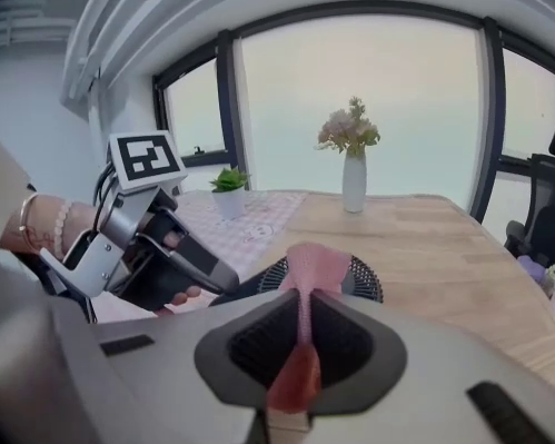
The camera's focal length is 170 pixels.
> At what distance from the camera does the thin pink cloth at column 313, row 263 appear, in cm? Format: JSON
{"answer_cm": 11}
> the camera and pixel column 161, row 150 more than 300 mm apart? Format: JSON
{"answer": false}
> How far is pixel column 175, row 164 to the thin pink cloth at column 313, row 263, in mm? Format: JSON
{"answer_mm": 156}
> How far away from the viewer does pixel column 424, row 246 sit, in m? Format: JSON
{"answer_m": 0.29}
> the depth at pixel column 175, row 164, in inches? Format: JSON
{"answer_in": 6}
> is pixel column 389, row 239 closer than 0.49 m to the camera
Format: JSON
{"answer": true}
